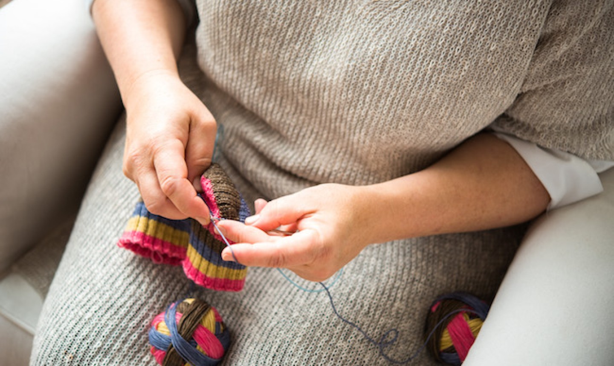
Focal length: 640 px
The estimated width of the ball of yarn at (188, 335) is 3.1 inches.
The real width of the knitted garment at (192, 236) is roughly 4.5 inches.
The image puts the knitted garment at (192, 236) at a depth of 26.0 inches.
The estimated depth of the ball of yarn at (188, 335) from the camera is 25.1 inches.
